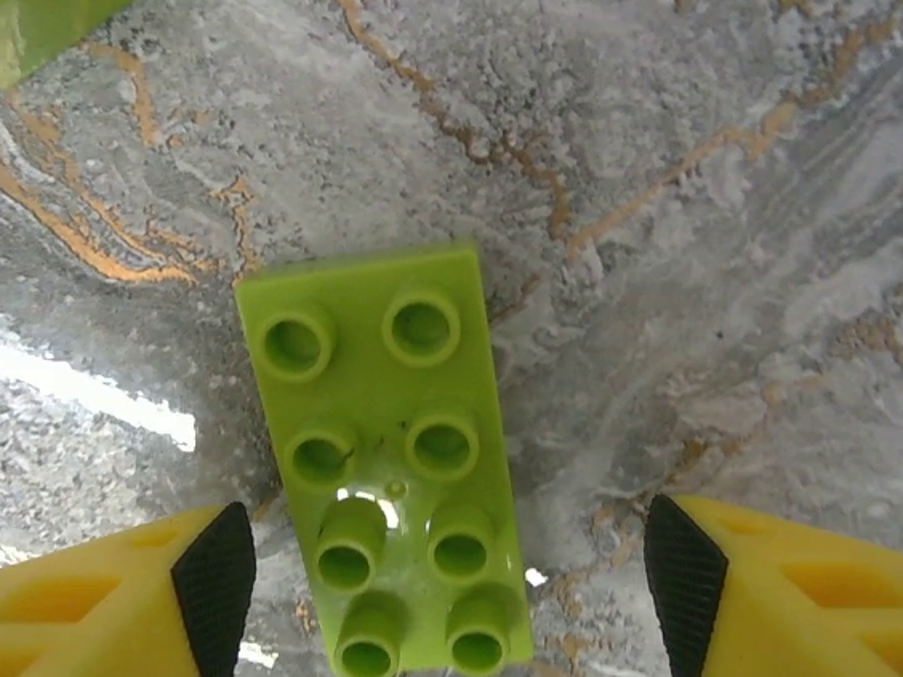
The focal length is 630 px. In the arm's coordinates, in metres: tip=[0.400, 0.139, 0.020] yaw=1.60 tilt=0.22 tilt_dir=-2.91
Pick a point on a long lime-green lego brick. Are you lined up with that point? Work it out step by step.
Long lime-green lego brick: at (391, 469)
Going straight down, the gripper lands at: (447, 530)
Error right in the picture: about -0.007 m
Error up in the picture: about 0.014 m
Picture right, in the arm's axes = (cos(yaw), sin(yaw)) = (cos(1.60), sin(1.60)) = (-0.029, 1.000)
Picture up, in the arm's axes = (-sin(yaw), cos(yaw)) = (-1.000, -0.029)
Move = error right * picture right + error up * picture up = -0.007 * (-0.029, 1.000) + 0.014 * (-1.000, -0.029) = (-0.014, -0.007) m
Target = tip + move = (0.400, 0.139) + (-0.014, -0.007) = (0.386, 0.132) m
Length of the move = sqrt((-0.014)^2 + (-0.007)^2) = 0.016 m
Lined up (within 0.02 m)? 0.016 < 0.02, so yes
